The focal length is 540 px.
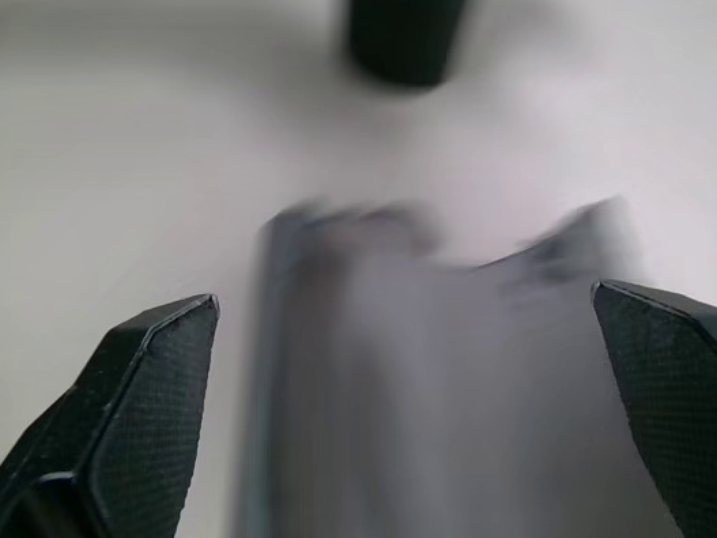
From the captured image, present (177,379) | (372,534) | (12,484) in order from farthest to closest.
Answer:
(372,534)
(177,379)
(12,484)

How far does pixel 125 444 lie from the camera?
6.3 cm

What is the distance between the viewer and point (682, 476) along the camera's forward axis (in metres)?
0.074

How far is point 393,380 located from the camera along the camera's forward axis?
17.7 cm

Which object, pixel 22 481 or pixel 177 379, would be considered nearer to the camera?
pixel 22 481

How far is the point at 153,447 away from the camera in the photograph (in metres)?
0.069

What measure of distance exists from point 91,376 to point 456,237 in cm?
17.1

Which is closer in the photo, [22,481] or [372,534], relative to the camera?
[22,481]

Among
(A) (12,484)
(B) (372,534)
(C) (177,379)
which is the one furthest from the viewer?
(B) (372,534)

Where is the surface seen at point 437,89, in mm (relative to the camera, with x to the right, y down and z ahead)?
(41, -93, 280)

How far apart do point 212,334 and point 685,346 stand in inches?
3.00

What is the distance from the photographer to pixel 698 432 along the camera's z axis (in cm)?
7.0

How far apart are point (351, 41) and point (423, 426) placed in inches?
7.29

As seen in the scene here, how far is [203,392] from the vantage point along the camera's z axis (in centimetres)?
9.0

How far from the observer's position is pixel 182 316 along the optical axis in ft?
0.277

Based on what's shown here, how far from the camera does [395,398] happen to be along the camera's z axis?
174 mm

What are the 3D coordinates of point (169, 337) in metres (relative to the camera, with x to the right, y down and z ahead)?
(-0.028, 0.010, 0.078)

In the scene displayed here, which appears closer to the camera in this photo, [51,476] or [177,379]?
[51,476]

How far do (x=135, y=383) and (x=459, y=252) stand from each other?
0.537ft

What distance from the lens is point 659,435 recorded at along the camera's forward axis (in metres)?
0.079

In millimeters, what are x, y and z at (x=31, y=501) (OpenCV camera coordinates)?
(-33, 24, 53)
